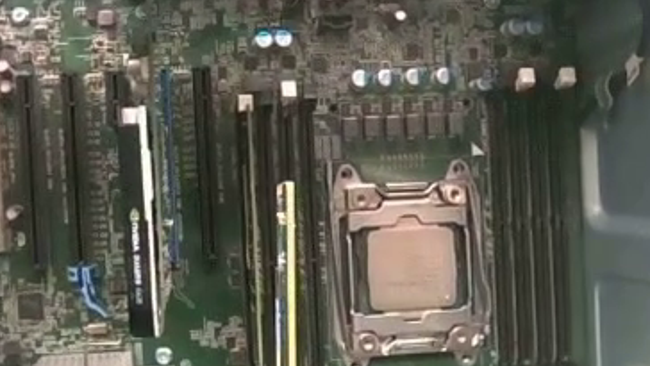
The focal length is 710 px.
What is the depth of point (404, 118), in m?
0.343
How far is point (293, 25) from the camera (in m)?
0.341
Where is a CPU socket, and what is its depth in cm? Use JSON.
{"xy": [411, 290], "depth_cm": 34.1}
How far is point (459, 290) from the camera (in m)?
0.345
